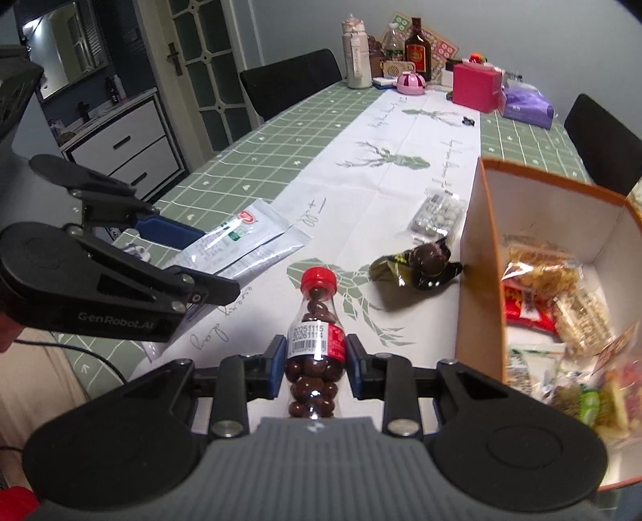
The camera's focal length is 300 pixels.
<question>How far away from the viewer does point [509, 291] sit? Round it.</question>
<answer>26 cm</answer>
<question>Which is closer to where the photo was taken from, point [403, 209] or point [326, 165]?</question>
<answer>point [403, 209]</answer>
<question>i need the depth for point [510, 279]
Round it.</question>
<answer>25 cm</answer>
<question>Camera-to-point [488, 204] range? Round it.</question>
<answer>21 cm</answer>
